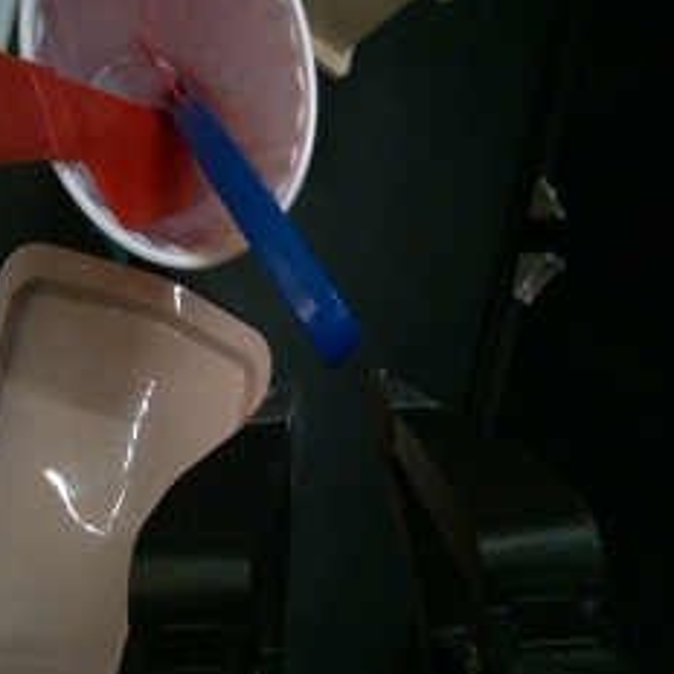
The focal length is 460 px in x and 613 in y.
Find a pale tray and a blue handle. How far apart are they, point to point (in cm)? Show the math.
Pale tray: pixel (106, 413), depth ≈ 24.2 cm
Blue handle: pixel (265, 233), depth ≈ 13.9 cm
Gap across the image ≈ 11.0 cm
Depth gap = 24.2 - 13.9 = 10.3 cm
Straight-line distance = √(gap across the image² + depth gap²) = √(11.0² + 10.3²) = 15.1 cm
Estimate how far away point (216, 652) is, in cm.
7.0
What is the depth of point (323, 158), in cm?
28.3
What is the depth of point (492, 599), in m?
0.072
